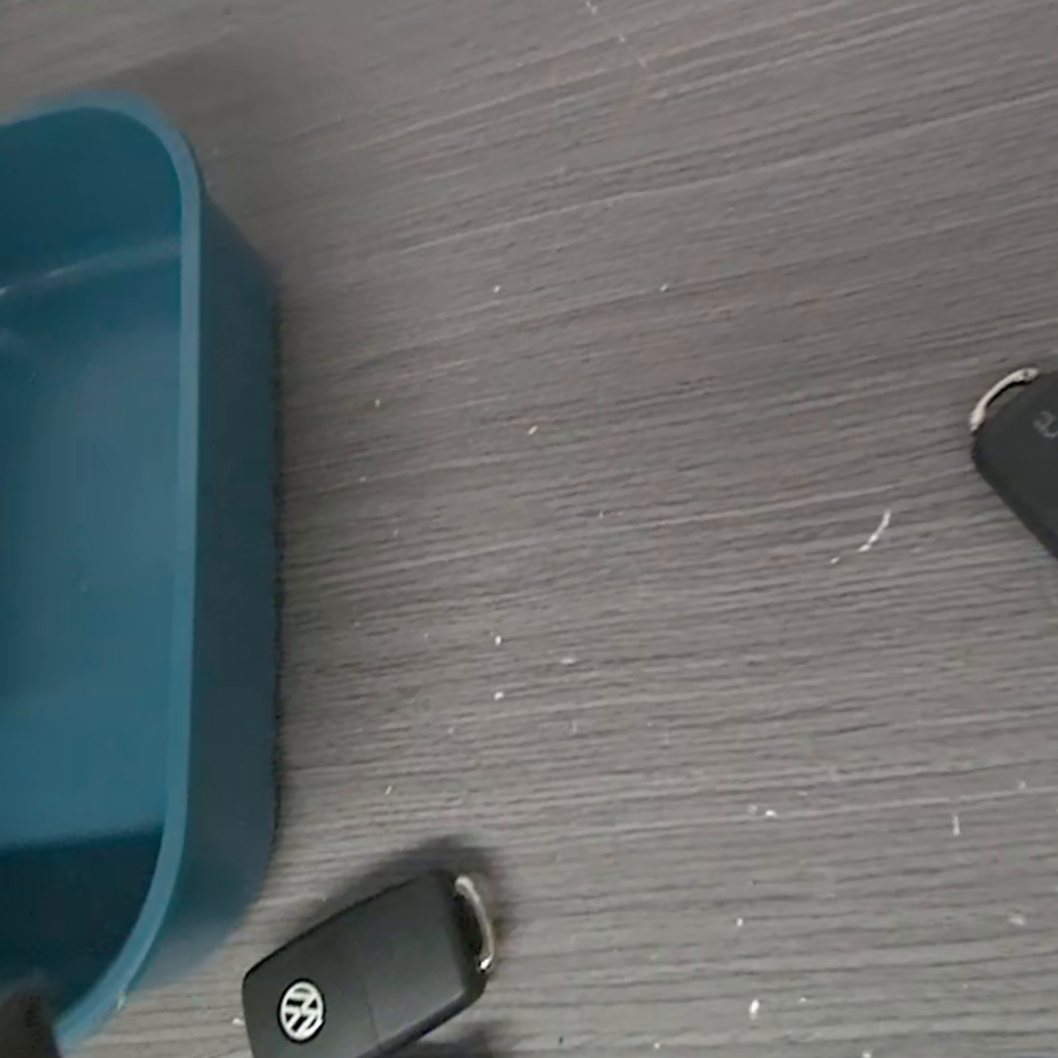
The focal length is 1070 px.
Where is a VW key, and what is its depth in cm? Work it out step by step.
Location: (368, 984)
Edges: (251, 1048), (486, 909)
Span in the image = sqrt((486 - 251)**2 + (1048 - 909)**2) = 273 px
True span ~ 6.9 cm
Depth = focal length * true span / span in the image = 1070 * 6.9 / 273 = 27.0 cm
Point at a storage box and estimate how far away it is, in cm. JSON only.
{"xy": [53, 524], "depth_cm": 35.7}
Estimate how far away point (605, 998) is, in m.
0.27
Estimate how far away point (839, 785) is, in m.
0.27
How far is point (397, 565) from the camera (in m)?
0.32
